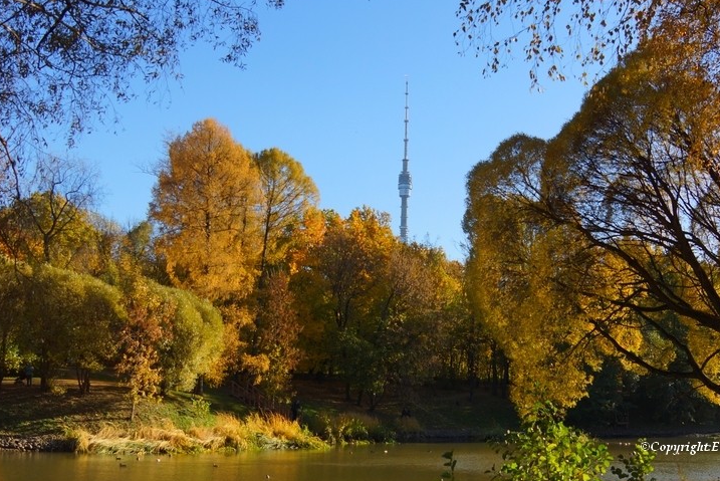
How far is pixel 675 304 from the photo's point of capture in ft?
45.2

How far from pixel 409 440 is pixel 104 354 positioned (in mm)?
15158

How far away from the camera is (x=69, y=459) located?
23498 millimetres

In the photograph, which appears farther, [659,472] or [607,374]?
[607,374]

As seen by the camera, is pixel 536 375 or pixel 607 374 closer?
pixel 536 375

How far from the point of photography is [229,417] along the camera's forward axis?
3151 cm

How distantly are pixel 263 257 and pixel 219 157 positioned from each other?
674 cm

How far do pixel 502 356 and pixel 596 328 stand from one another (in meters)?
31.4

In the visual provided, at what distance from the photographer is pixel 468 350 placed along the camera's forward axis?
46.3 metres

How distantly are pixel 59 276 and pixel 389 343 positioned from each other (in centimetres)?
1636

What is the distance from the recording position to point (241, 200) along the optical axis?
36773mm

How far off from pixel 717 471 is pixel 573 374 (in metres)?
9.72

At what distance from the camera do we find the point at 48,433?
26.8 metres

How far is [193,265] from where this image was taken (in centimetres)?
3413

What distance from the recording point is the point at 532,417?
7365 millimetres

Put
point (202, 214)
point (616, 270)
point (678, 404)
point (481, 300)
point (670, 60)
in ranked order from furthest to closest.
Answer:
point (678, 404) → point (202, 214) → point (481, 300) → point (616, 270) → point (670, 60)

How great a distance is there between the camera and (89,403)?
29565 mm

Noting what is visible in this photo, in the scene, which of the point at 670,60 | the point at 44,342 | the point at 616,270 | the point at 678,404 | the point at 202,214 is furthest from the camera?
the point at 678,404

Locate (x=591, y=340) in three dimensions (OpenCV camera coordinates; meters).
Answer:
(4.59, 1.99, 15.86)

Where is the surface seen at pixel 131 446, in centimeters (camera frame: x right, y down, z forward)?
(-731, 661, 2613)

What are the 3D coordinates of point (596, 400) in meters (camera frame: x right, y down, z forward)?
(11.97, 8.07, 40.40)

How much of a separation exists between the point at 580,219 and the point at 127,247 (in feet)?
122
